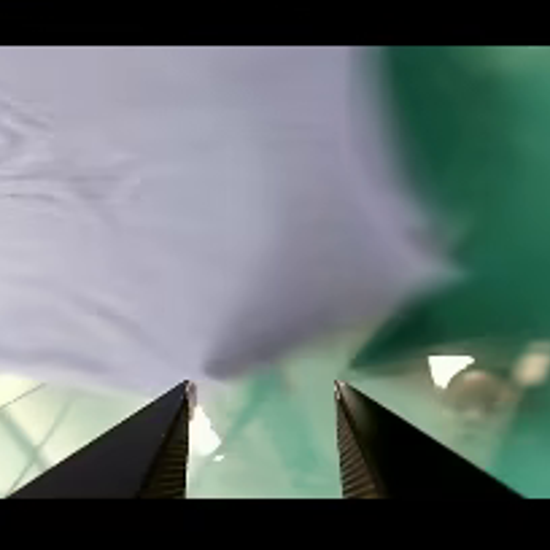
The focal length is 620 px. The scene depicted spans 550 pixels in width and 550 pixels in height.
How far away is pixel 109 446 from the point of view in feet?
0.393

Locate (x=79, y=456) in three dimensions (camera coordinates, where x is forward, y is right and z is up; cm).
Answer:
(11.4, -3.7, -3.5)

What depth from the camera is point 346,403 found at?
15.8 centimetres

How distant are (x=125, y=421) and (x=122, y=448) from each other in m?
0.015

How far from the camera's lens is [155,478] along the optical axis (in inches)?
4.86

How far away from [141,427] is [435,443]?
0.203 ft

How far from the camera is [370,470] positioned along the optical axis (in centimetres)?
13.5

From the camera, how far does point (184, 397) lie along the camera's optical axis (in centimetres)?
15.1

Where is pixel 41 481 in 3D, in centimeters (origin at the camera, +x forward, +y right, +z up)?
(10.5, -4.1, -3.6)

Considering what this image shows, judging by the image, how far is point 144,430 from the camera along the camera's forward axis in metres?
0.130

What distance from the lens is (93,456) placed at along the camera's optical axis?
11.4 cm

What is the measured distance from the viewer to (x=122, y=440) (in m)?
0.123

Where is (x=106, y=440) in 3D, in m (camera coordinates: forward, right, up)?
(0.123, -0.034, -0.034)

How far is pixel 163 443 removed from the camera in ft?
0.419
